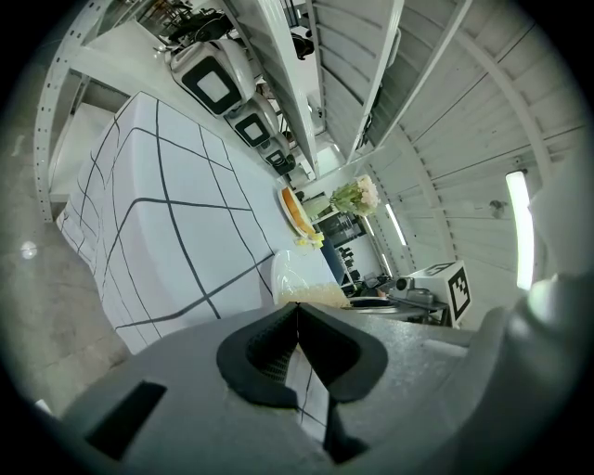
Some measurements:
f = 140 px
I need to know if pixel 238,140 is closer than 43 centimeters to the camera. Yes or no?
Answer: no
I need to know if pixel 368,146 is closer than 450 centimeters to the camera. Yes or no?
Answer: yes
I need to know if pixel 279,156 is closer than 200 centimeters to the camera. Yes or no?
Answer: yes
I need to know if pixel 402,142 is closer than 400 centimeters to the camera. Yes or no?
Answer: yes
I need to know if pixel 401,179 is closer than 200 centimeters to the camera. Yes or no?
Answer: no
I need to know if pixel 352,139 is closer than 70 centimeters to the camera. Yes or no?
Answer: no
